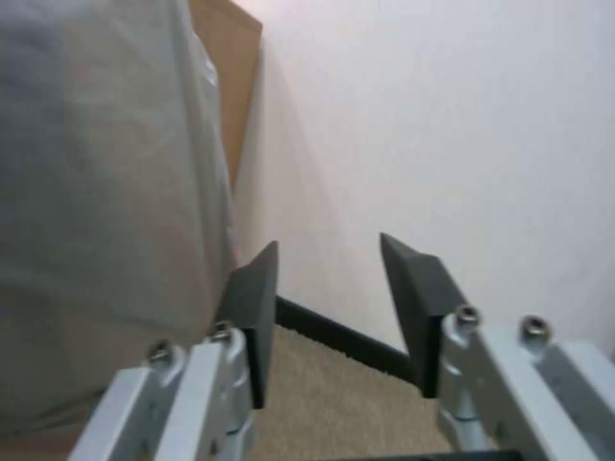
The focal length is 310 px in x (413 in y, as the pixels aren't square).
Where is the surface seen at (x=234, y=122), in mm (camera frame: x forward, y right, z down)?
(566, -133, -148)

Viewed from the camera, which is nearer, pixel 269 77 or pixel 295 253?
pixel 269 77

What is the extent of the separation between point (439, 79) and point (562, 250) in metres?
0.362

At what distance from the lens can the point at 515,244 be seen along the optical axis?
24.61 inches

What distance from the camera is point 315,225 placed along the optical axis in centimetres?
66.5

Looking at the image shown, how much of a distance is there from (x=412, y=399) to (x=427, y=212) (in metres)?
0.329

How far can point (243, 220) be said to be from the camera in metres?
0.682

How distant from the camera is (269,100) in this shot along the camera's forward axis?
0.606 meters

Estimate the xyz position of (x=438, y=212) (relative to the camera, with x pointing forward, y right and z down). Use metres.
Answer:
(0.626, 0.264, -0.029)

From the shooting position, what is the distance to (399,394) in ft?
2.330

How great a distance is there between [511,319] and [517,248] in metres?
0.124

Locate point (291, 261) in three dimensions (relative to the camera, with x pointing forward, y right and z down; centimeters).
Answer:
(69.6, -3.6, 5.0)

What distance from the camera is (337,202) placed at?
2.117ft

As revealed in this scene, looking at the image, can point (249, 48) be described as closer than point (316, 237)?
Yes

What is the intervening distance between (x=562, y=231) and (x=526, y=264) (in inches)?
3.05

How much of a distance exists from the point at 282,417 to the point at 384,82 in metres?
0.496

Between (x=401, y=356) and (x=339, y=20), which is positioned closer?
(x=339, y=20)

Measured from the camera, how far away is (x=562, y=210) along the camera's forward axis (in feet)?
1.956

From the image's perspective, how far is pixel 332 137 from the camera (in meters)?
0.611

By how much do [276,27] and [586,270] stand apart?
70.9 centimetres

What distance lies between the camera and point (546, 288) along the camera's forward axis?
2.108 feet
